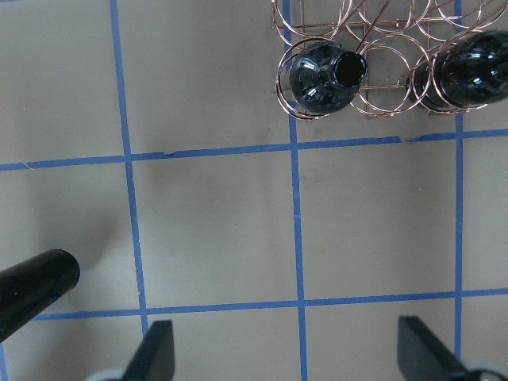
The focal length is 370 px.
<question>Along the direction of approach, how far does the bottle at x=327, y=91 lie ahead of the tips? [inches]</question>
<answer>8.2</answer>
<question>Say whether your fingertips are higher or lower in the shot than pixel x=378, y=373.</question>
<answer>higher</answer>
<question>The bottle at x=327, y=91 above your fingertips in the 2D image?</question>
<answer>yes</answer>
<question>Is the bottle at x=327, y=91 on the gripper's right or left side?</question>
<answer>right</answer>
